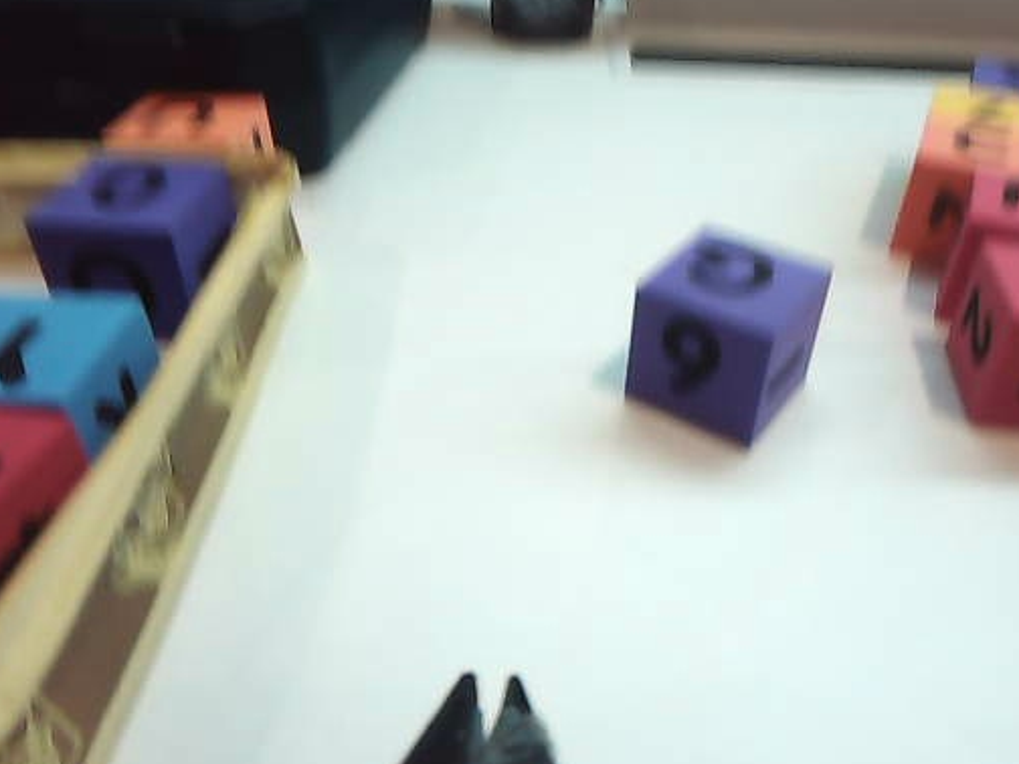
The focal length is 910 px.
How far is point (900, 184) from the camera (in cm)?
48.7
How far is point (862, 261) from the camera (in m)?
0.417
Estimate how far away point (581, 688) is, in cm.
23.2
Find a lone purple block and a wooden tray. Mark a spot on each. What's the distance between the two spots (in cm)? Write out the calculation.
Lone purple block: at (726, 336), depth ≈ 28.8 cm
Wooden tray: at (158, 504), depth ≈ 24.8 cm
Offset in the image plane ≈ 16.6 cm
Depth offset = 28.8 - 24.8 = 4.0 cm
Total distance = sqrt(offset in the image plane^2 + depth offset^2) = sqrt(16.6^2 + 4.0^2) = 17.1 cm
